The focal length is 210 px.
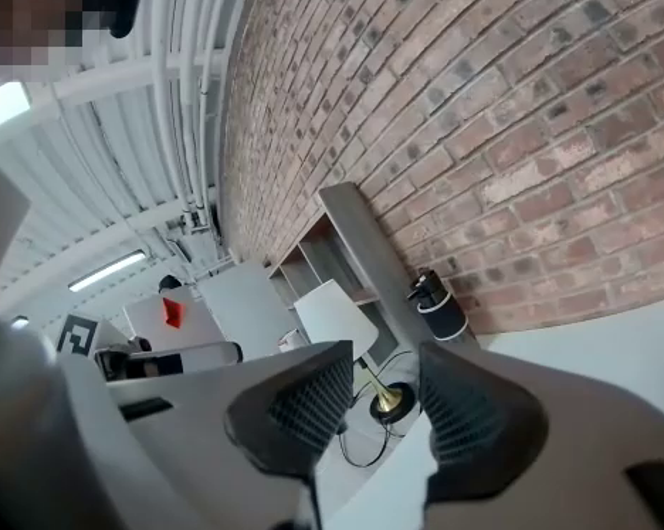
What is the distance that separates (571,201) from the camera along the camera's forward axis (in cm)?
21.1

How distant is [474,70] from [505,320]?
56.6 cm

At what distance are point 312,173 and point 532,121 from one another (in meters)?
0.69

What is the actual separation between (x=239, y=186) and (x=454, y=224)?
5.436 feet

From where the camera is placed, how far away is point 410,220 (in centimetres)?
51.8

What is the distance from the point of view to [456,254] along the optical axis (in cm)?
45.5

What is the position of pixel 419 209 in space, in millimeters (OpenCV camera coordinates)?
(209, -135, 479)

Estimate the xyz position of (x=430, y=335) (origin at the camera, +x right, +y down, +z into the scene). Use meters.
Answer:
(0.278, 0.213, 0.576)

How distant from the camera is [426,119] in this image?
35.5 cm

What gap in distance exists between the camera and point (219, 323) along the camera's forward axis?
4.836 feet

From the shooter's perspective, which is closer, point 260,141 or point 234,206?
point 260,141

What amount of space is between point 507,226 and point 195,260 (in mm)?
4585

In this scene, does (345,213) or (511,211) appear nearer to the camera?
(511,211)

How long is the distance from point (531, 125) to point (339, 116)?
0.49m

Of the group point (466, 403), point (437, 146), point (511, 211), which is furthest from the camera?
point (437, 146)

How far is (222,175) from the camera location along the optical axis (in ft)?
6.54

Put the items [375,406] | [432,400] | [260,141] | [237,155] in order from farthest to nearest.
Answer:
[237,155]
[260,141]
[375,406]
[432,400]

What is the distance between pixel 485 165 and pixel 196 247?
13.658 ft

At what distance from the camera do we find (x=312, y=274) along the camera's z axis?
1.08 meters

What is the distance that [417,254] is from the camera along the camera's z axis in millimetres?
551

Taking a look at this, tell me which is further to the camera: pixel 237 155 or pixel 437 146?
pixel 237 155

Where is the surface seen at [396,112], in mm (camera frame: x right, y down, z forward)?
(133, -347, 400)

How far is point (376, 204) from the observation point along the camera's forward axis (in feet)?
1.92
